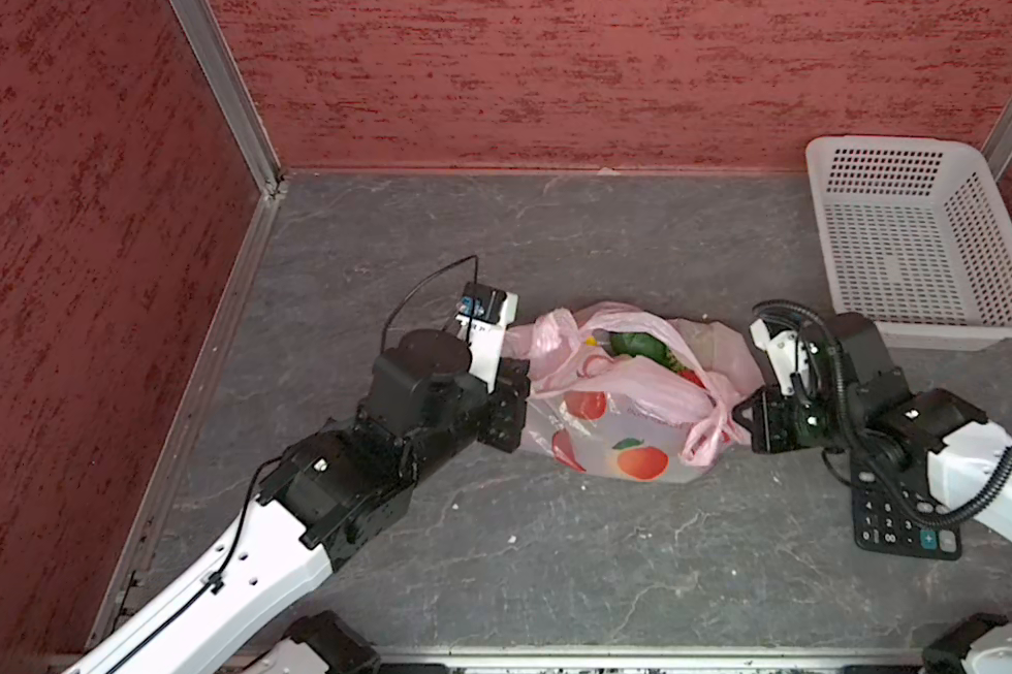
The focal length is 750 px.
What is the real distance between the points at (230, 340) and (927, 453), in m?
0.898
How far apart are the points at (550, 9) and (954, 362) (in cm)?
73.5
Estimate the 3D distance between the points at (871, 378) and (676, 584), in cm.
35.1
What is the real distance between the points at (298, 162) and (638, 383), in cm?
75.7
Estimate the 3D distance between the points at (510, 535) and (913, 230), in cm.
75.3
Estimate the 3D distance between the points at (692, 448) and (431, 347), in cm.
34.5
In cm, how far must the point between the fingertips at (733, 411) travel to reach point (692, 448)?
8.8
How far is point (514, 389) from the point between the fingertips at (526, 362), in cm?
11.1
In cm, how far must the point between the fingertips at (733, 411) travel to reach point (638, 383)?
11.8
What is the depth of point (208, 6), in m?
1.035
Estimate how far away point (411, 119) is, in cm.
119.4
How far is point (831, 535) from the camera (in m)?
0.871
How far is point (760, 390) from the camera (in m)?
0.752
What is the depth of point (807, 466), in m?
0.926
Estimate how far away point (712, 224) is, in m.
1.183
